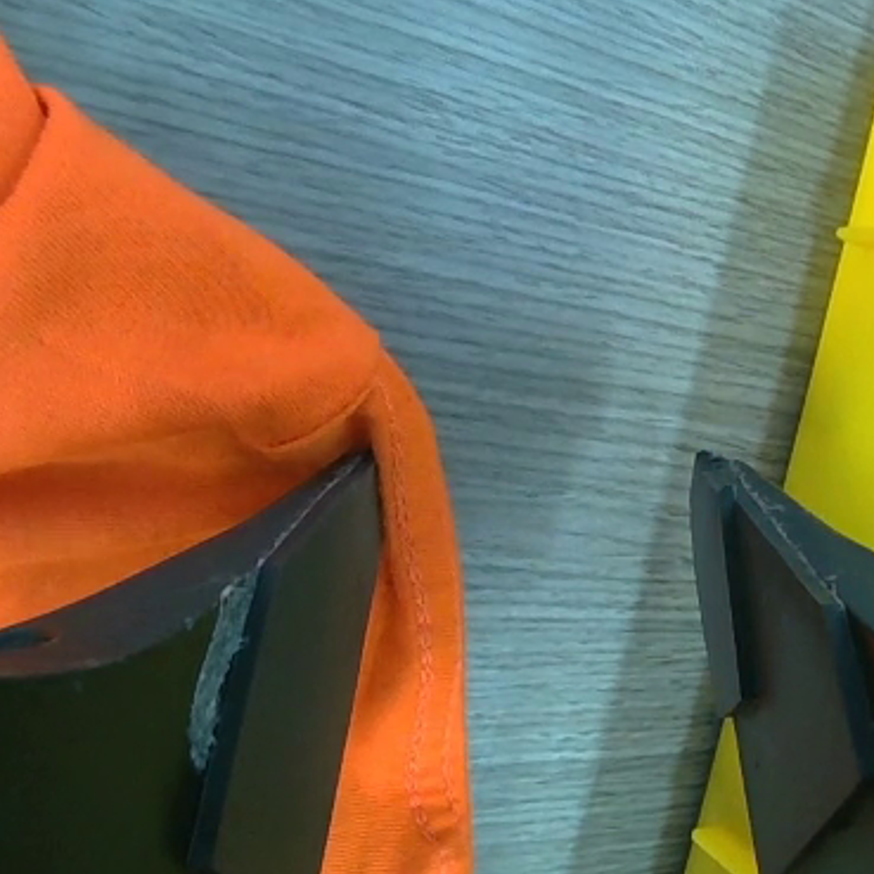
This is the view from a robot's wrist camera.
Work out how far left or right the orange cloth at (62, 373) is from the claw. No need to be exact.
Left 6 cm
